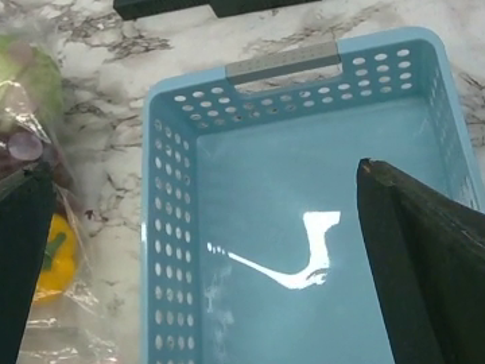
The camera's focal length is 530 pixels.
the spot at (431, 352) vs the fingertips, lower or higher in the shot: Lower
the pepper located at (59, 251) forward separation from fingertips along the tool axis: 10.0 cm
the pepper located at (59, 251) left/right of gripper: Left
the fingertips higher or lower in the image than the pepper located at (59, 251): Higher
